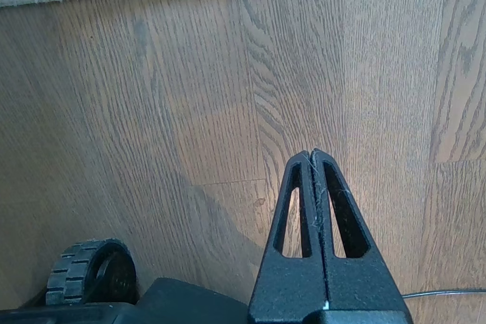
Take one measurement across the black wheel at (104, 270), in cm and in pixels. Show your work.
True size ~ 12.2 cm
Endpoints: (51, 272), (134, 270)
Size in the image = sqrt((134 - 51)**2 + (272 - 270)**2) = 83 px
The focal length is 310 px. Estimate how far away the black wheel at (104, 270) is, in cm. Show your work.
Depth = focal length * true size / size in the image = 310 * 12.2 / 83 = 45.6 cm
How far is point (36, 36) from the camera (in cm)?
39.8
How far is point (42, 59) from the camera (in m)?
0.409
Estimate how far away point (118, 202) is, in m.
0.499
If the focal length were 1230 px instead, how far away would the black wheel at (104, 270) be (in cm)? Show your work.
Depth = focal length * true size / size in the image = 1230 * 12.2 / 83 = 180.8 cm
